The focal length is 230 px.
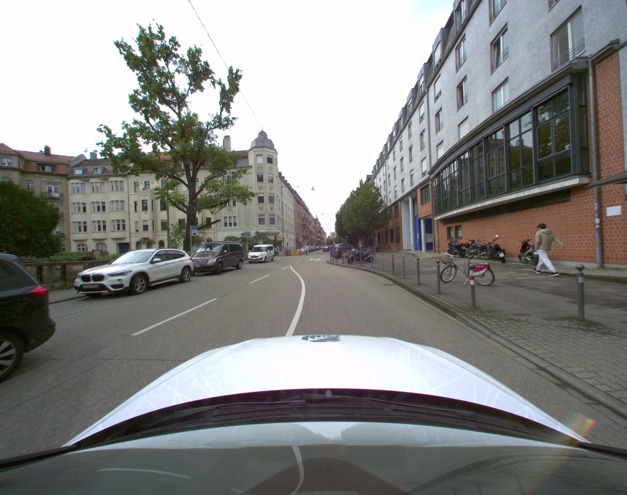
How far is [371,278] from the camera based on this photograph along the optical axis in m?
11.1

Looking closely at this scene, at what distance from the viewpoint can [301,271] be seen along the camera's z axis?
15.0 meters

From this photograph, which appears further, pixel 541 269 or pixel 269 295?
pixel 541 269

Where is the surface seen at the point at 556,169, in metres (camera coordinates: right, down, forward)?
(9.46, -3.01, 9.31)

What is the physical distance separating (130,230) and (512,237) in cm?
5404

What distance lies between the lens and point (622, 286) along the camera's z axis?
5710mm

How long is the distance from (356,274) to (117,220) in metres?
49.3

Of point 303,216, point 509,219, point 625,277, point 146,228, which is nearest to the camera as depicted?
point 625,277

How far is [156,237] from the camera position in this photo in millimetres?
42495

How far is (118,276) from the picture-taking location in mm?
7651

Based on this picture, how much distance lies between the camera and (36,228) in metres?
13.3

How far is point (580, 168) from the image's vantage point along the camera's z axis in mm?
8552

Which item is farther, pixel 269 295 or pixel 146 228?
pixel 146 228

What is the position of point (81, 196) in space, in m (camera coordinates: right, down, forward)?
(-43.50, -9.06, 43.12)

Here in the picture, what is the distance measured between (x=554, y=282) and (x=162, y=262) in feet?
43.5

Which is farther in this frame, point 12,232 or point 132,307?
point 12,232

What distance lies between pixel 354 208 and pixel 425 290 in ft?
91.7

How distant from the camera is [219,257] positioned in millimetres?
13760

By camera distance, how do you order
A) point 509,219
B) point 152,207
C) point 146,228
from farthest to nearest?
point 146,228, point 152,207, point 509,219

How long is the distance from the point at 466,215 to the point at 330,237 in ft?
41.3

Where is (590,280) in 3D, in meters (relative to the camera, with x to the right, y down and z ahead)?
(7.65, 0.96, 6.59)

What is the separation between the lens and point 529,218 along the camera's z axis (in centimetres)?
1117

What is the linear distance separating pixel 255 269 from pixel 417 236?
20.0m
